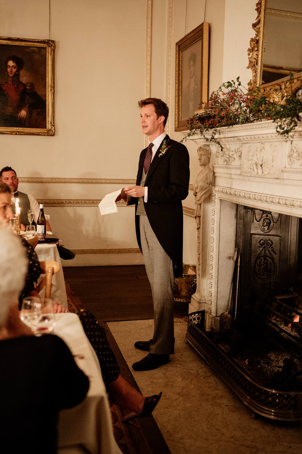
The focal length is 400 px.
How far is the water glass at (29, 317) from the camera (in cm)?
139.6
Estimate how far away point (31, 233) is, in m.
3.545
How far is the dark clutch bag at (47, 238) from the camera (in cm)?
339.6
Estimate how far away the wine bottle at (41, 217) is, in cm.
368.8
